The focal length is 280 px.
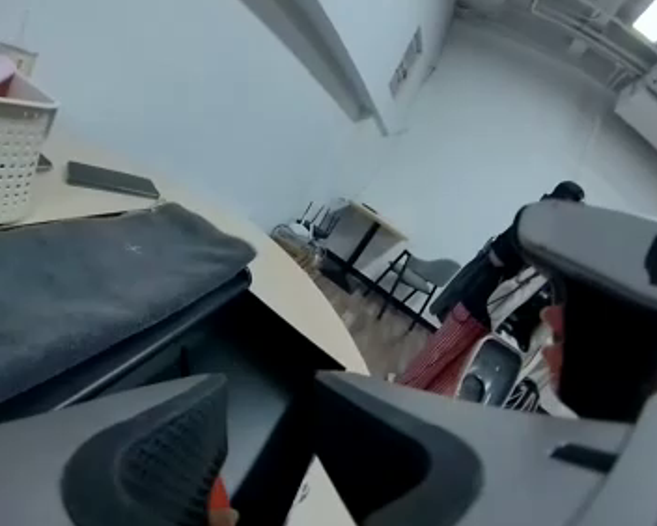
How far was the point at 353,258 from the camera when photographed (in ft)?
9.224

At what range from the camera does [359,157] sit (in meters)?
2.447

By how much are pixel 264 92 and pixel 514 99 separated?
253.2cm

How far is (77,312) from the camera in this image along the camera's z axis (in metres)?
0.111

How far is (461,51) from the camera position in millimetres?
2314

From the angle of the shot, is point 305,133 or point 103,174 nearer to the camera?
point 103,174

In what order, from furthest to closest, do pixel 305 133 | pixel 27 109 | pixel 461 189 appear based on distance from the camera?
pixel 461 189 → pixel 305 133 → pixel 27 109

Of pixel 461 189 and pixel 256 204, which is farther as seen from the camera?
pixel 461 189

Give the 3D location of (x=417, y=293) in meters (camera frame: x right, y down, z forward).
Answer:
(0.897, 0.315, 2.891)

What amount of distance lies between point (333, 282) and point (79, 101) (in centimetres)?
236.7

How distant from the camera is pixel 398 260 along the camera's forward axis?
2565 mm

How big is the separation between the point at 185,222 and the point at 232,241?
0.052 metres

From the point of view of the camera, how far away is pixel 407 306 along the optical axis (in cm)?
293.6

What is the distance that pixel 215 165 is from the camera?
112.8 cm

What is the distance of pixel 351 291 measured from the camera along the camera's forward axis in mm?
2738

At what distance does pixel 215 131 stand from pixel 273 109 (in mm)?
356

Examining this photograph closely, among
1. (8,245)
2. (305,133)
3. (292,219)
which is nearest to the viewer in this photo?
(8,245)

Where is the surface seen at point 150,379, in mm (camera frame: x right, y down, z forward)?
(-134, 96, 186)

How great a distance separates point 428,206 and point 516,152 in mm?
990

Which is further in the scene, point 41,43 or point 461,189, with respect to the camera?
point 461,189

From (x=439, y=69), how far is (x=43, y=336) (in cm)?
326.4

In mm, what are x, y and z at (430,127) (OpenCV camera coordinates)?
(1023, -1273, 2549)

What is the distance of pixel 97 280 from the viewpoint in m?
0.139
